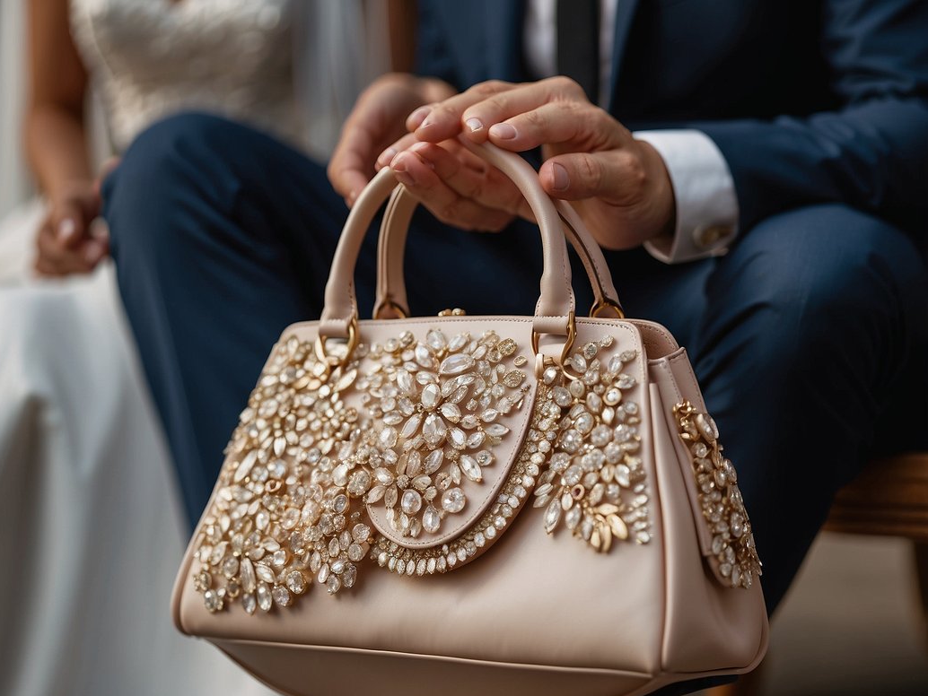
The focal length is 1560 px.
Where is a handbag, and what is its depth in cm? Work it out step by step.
Pixel: (477, 502)
Edges: (211, 499), (747, 516)
Size in the image = √((747 - 211)² + (516 - 499)²) = 536 px
Physical size ≈ 27.5 cm
Distance = focal length × physical size / size in the image = 1560 × 27.5 / 536 = 80.0 cm
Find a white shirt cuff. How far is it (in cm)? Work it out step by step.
Pixel: (696, 195)
Edges: (686, 129), (704, 258)
Size in the image = √((704 - 686)² + (258 - 129)²) = 130 px
Physical size ≈ 7.6 cm
Distance = focal length × physical size / size in the image = 1560 × 7.6 / 130 = 91.2 cm
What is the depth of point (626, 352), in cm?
77.9
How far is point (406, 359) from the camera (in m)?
0.832
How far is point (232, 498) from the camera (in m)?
0.864
